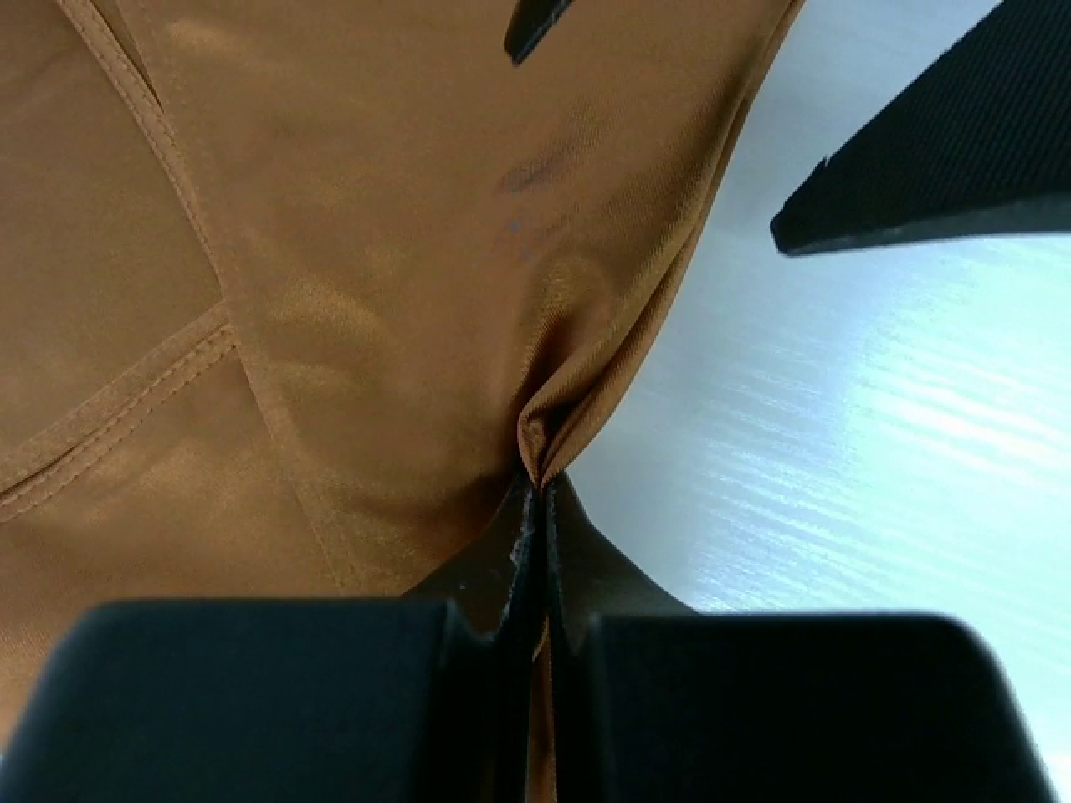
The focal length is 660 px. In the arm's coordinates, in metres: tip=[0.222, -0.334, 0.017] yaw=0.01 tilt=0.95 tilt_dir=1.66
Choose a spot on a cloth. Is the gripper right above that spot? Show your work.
Cloth: pixel (340, 263)
Where the gripper would land: (541, 484)
Gap right in the image ≈ -0.050 m
Gap up in the image ≈ 0.055 m
Image right, in the arm's axes = (cos(yaw), sin(yaw)) = (cos(0.01), sin(0.01)) = (1.000, 0.010)
Image up, in the arm's axes = (-sin(yaw), cos(yaw)) = (-0.010, 1.000)
Move = gap right × image right + gap up × image up = -0.050 × (1.000, 0.010) + 0.055 × (-0.010, 1.000) = (-0.051, 0.054) m
Goal = tip + move = (0.222, -0.334) + (-0.051, 0.054) = (0.171, -0.280) m
Distance to move = √((-0.051)² + 0.054²) = 0.074 m
Lined up (within 0.02 m)? 0.074 ≥ 0.02, so no
